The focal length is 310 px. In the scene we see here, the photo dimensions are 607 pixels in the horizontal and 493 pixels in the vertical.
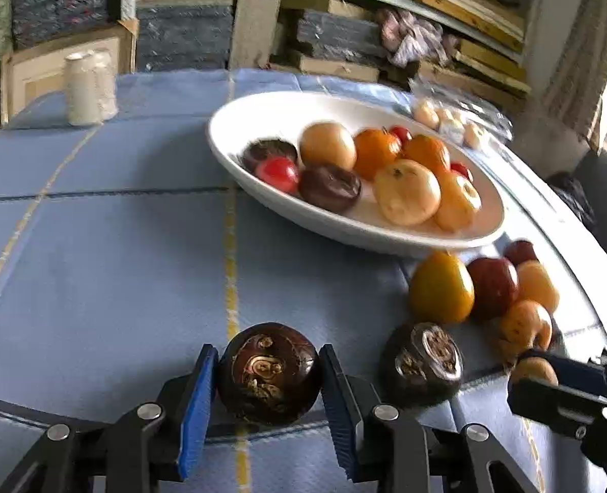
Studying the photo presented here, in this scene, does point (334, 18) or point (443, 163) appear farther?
point (334, 18)

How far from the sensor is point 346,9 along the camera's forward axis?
106.3 cm

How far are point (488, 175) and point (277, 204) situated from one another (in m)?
0.23

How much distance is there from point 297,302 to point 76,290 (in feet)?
0.40

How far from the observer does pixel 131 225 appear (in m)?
0.18

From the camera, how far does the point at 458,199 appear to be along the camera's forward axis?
20.2 cm

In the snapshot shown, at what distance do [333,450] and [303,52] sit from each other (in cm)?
139.6

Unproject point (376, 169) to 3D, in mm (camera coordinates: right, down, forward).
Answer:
(58, -61, 241)

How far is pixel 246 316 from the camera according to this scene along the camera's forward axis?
0.15 meters

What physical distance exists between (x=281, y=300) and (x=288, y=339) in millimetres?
49

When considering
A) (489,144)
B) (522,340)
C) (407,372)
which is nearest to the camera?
(407,372)

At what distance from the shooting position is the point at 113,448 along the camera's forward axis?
0.05 m

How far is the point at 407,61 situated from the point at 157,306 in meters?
1.41

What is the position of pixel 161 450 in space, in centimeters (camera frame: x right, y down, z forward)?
(-3.4, 5.0, 6.0)

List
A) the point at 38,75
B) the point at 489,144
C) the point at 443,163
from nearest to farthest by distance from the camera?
the point at 443,163, the point at 489,144, the point at 38,75

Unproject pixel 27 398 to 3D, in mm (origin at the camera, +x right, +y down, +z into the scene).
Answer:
(-123, 67, 87)

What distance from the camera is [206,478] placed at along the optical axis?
9.0 cm

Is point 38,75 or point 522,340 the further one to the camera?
point 38,75

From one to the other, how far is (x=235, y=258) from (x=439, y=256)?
113 millimetres

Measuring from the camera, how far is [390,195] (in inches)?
7.66

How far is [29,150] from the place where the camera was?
22.9cm

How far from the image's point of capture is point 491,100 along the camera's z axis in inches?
48.81

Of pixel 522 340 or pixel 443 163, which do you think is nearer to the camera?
pixel 522 340
